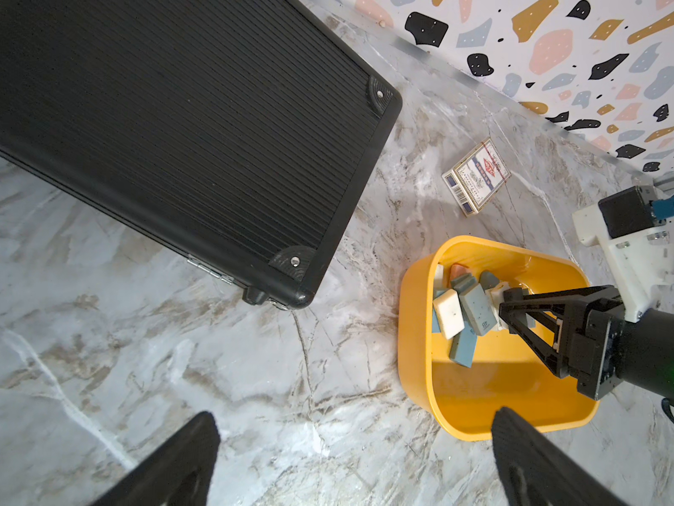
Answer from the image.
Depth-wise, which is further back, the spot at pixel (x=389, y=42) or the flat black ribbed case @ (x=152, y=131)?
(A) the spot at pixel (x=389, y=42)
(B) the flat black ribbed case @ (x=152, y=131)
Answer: (A) the spot at pixel (x=389, y=42)
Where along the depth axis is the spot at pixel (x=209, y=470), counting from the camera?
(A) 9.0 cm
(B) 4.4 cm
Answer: (A) 9.0 cm
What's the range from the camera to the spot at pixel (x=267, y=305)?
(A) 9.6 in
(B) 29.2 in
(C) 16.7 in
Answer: (A) 9.6 in
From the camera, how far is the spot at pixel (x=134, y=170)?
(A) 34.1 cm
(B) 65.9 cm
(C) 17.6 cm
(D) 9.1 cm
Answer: (C) 17.6 cm
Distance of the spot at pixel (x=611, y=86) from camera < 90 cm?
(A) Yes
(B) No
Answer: (A) Yes
